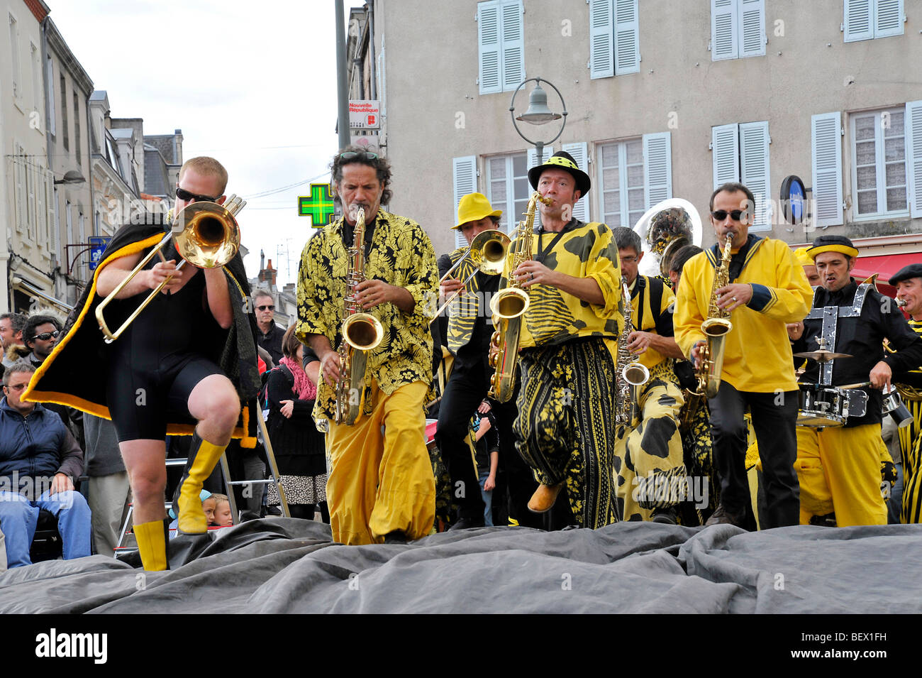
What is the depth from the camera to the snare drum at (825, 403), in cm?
696.9
